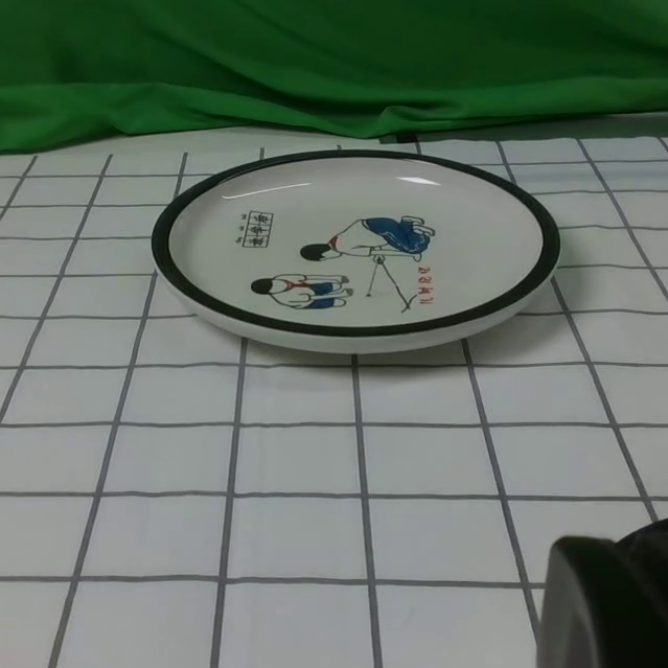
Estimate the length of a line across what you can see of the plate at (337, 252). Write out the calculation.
True size ≈ 18.4 cm
Opposite edges: (153, 251), (558, 251)
Size in pixels = 558 − 153 = 405 px
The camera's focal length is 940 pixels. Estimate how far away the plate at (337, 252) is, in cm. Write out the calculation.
Depth = focal length × true size ÷ size in pixels = 940 × 18.4 ÷ 405 = 42.7 cm
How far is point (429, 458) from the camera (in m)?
0.346
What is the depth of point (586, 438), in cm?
35.3
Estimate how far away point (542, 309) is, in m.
0.426
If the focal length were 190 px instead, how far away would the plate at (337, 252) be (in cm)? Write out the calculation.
Depth = focal length × true size ÷ size in pixels = 190 × 18.4 ÷ 405 = 8.6 cm
